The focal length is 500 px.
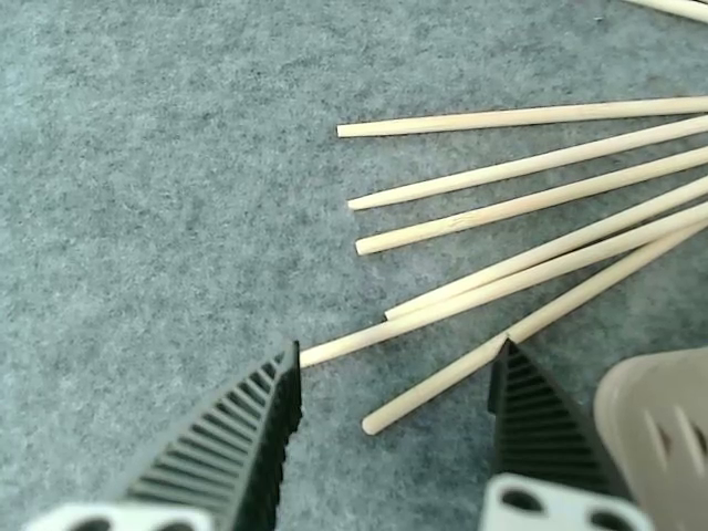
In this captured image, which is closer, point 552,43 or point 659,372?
point 659,372

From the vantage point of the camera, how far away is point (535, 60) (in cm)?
17.2

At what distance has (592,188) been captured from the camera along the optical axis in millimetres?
160

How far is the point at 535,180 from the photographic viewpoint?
162 mm

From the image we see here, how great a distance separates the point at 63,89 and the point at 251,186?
76 millimetres

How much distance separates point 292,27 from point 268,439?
0.471ft

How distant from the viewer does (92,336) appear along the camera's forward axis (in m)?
0.15

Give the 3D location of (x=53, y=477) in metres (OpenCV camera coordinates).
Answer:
(-0.081, 0.061, 0.141)

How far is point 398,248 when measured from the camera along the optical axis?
158 millimetres

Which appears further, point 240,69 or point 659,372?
point 240,69

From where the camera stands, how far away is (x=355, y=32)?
0.18 m

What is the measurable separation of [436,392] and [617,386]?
0.162 feet

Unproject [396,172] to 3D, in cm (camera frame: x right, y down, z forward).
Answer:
(1.7, -2.9, 16.3)

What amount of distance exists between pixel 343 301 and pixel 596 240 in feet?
0.27

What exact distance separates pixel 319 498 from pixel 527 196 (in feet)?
0.36

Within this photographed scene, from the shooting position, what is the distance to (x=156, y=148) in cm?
16.8

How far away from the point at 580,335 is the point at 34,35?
211mm

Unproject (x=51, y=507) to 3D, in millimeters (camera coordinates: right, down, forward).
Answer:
(-80, 68, 138)

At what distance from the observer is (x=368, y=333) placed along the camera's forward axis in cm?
15.1

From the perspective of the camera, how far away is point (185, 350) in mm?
151
